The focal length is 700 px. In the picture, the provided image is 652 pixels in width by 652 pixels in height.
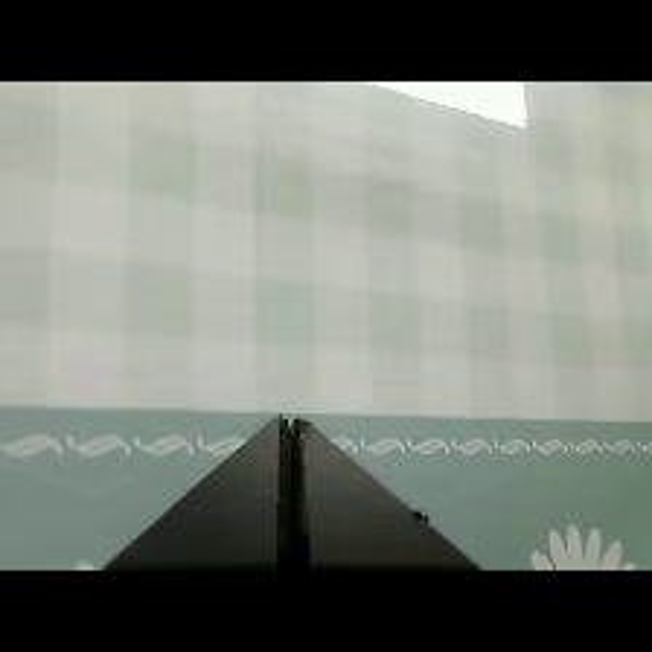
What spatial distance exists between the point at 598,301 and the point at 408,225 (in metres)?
0.183

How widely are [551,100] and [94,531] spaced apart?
0.480 m

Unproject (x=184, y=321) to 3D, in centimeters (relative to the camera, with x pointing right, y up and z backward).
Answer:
(-6.8, 0.9, -40.0)

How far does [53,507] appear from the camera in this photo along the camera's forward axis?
1.151ft

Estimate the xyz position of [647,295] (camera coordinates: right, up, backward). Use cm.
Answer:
(28.7, 3.5, -58.3)

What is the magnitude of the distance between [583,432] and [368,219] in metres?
0.230

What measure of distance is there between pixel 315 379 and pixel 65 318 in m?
0.151

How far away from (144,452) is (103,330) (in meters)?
0.070

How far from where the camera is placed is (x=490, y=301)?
0.506 metres

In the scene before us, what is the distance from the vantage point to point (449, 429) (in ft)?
1.537

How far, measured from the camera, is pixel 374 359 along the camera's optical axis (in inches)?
17.81

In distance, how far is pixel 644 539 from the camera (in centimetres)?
52.6

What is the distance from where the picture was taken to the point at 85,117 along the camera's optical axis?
39.3cm

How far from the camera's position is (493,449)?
0.482m

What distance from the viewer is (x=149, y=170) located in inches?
15.95

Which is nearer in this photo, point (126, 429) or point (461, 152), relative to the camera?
point (126, 429)

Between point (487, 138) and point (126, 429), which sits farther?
point (487, 138)

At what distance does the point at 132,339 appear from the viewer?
1.261 feet

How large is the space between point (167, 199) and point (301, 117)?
113mm

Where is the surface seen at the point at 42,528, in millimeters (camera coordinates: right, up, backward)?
(-130, -95, -346)
